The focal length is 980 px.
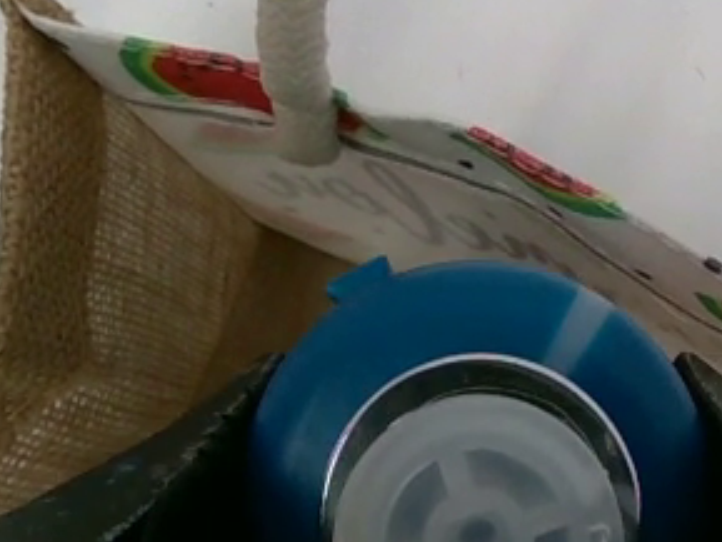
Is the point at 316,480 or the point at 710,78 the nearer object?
the point at 316,480

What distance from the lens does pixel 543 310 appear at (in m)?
0.111

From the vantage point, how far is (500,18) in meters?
0.330

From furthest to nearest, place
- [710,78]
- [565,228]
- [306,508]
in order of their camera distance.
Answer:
[710,78], [565,228], [306,508]

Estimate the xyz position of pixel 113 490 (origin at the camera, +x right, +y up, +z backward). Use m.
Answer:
(-0.023, -0.021, -0.098)

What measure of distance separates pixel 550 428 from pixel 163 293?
13.8 cm

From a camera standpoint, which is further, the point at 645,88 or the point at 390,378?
the point at 645,88

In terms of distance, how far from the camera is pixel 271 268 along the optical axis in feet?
1.029

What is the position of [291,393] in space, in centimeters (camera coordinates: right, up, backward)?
(-0.7, -1.4, -11.3)

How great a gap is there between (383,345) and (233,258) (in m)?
0.173

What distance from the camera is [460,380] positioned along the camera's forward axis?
106mm

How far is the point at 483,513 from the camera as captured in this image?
0.315 ft

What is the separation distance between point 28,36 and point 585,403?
117 millimetres

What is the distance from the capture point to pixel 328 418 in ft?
0.360

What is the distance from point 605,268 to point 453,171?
0.034 metres

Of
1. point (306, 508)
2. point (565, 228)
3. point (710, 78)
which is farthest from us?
point (710, 78)

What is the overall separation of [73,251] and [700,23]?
0.228 metres

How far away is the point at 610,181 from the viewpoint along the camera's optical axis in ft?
1.017

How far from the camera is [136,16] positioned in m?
0.349

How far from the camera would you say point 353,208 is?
22.6 centimetres

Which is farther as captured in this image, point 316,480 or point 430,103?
point 430,103

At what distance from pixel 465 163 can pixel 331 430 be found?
3.00 inches

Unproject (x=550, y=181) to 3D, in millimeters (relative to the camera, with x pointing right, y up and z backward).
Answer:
(31, 15, -158)
